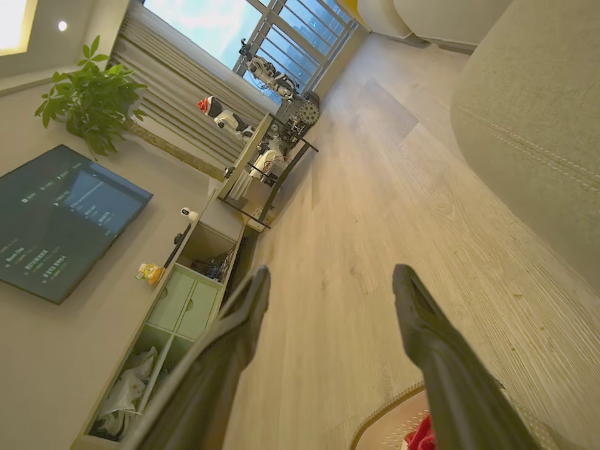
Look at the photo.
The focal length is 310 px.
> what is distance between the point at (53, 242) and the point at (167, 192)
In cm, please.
Roughly 107.3 centimetres in a straight line.
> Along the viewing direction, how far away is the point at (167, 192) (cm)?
299.3 centimetres from the camera.
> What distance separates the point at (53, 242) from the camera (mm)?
About 2045 millimetres.
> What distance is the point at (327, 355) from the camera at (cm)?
Maybe 98.0 centimetres.
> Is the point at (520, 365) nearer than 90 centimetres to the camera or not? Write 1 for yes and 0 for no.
1
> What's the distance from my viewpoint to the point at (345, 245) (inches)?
The camera is 49.5 inches from the point at (345, 245).
